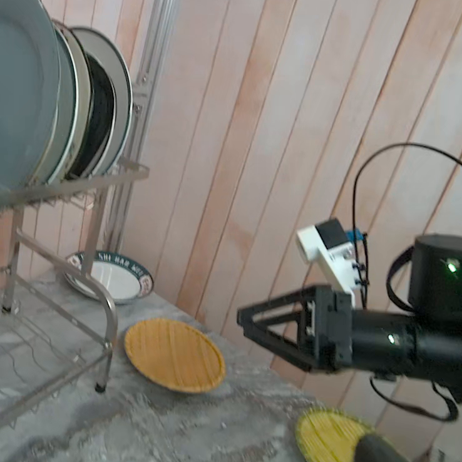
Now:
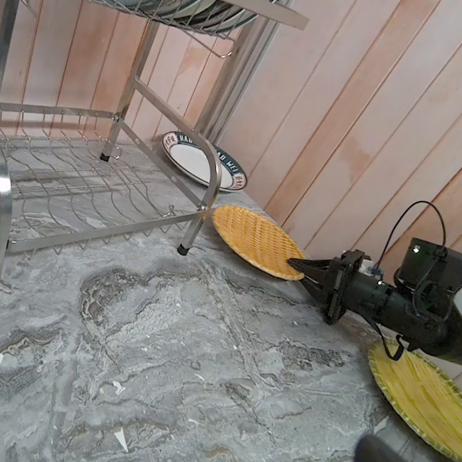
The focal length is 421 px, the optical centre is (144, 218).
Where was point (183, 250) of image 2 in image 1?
[100, 388]
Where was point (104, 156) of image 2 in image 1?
[6, 309]
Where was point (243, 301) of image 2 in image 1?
[169, 422]
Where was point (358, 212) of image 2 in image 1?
[257, 285]
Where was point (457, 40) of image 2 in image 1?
[288, 127]
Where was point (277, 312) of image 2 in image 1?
[204, 420]
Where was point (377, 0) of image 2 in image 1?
[218, 105]
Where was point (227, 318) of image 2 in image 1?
[156, 450]
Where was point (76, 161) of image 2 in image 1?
out of view
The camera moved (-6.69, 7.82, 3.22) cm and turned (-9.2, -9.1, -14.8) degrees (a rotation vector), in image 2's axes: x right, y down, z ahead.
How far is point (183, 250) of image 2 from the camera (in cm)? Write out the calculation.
Match in image 1: (100, 388)
Lens distortion: small, but non-square pixels can throw off triangulation
Depth by eye ≈ 62.1 cm
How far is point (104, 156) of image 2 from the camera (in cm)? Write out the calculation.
Match in image 1: (6, 309)
Lens distortion: small, but non-square pixels can throw off triangulation
Depth by eye ≈ 73.1 cm
